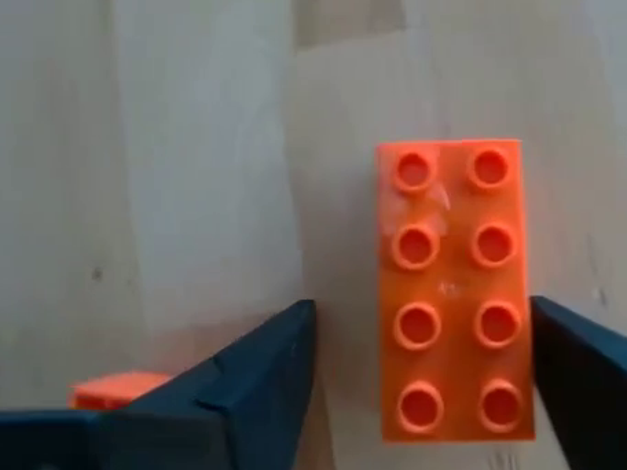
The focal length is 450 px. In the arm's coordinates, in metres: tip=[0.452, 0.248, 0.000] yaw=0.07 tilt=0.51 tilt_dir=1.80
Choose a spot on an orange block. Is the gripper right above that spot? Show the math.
Orange block: pixel (454, 305)
Spot straight below the gripper: (424, 316)
Gap right in the image ~ 0.005 m
Gap up in the image ~ 0.003 m
Image right, in the arm's axes = (cos(yaw), sin(yaw)) = (cos(0.07), sin(0.07)) = (0.998, 0.070)
Image up, in the arm's axes = (-sin(yaw), cos(yaw)) = (-0.070, 0.998)
Move = gap right * image right + gap up * image up = 0.005 * (0.998, 0.070) + 0.003 * (-0.070, 0.998) = (0.005, 0.003) m
Target = tip + move = (0.452, 0.248) + (0.005, 0.003) = (0.457, 0.251) m
Distance to move = sqrt(0.005**2 + 0.003**2) = 0.006 m
Lined up (within 0.02 m)? 0.006 < 0.02, so yes
